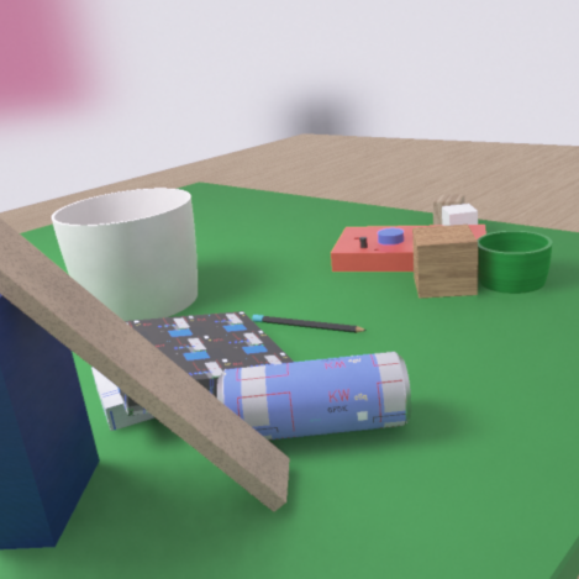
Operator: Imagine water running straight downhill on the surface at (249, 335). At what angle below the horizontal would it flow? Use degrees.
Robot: 11
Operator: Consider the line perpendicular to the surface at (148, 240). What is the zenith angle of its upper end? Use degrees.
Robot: 88
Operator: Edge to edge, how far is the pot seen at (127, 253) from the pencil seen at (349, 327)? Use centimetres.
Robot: 9.3
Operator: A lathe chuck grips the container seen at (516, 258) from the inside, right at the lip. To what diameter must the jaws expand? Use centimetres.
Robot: 7.0
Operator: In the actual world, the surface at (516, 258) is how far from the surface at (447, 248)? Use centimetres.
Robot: 6.9
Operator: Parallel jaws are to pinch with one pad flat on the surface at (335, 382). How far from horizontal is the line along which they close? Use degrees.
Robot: 52
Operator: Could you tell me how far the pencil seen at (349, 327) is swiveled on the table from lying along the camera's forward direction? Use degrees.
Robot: 62
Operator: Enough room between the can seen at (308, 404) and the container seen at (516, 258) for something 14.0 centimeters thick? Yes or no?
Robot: yes
